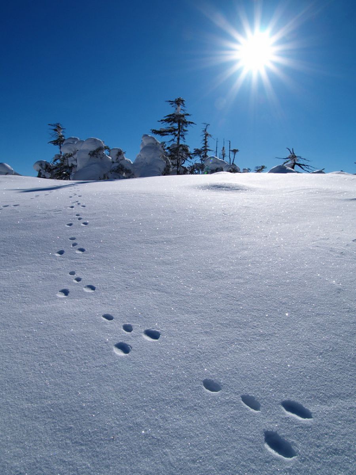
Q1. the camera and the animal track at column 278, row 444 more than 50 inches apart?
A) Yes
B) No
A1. B) No

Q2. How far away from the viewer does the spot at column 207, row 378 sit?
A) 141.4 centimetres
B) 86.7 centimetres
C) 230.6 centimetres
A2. B) 86.7 centimetres

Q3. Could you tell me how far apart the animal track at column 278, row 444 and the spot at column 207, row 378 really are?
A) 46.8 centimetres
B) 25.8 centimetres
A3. B) 25.8 centimetres

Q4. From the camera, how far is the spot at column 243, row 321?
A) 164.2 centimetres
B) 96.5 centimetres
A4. B) 96.5 centimetres

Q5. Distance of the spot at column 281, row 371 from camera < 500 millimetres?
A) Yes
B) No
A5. B) No

